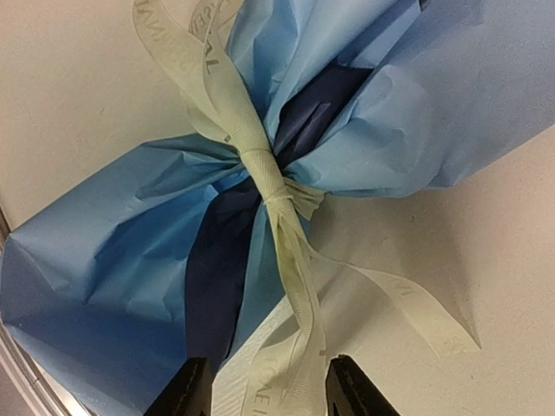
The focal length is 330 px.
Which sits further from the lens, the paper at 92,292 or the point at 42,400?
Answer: point at 42,400
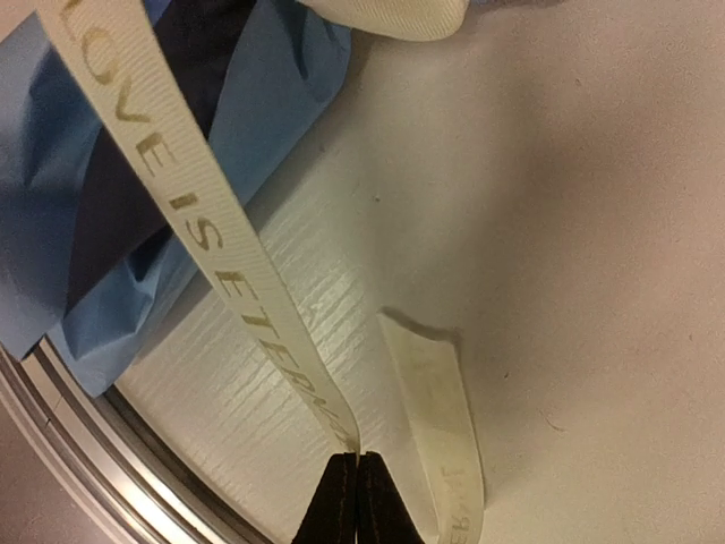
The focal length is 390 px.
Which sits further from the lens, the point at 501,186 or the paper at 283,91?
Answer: point at 501,186
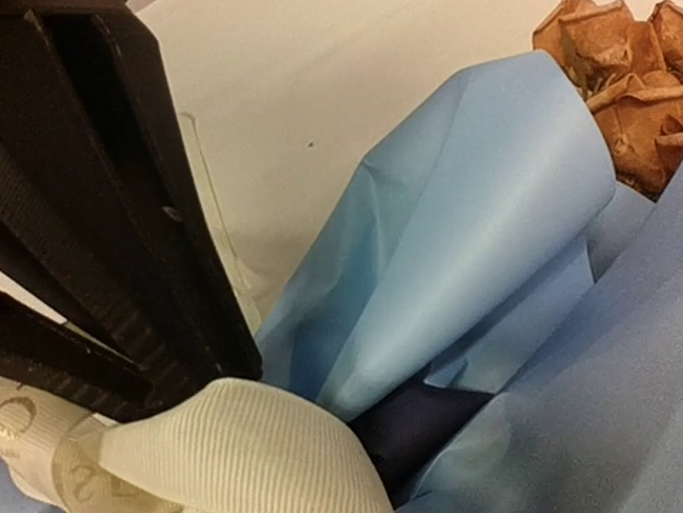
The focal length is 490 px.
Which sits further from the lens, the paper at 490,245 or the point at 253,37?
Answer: point at 253,37
